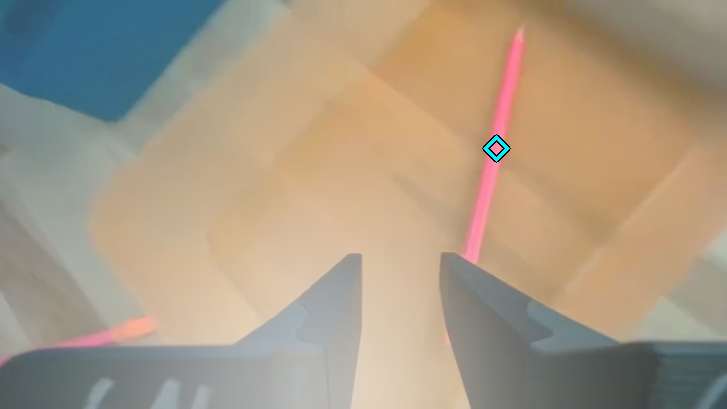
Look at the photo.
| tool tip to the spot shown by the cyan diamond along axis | 10.5 cm. |
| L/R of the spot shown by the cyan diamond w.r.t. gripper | Right. |
